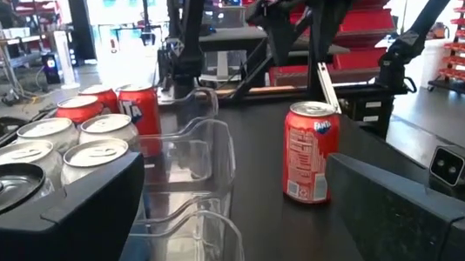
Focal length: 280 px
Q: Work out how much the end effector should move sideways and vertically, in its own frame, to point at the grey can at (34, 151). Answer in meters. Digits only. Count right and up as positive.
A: -0.18, -0.07
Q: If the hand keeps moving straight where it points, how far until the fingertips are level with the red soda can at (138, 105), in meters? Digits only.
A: 0.34
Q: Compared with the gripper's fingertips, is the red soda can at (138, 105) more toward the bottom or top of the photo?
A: top
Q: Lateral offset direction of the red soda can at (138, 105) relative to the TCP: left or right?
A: left
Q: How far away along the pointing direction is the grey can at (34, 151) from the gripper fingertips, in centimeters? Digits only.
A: 13
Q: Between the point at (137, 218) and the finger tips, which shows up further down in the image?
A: the point at (137, 218)
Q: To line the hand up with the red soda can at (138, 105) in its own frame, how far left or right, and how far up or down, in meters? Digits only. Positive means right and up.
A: -0.14, -0.09
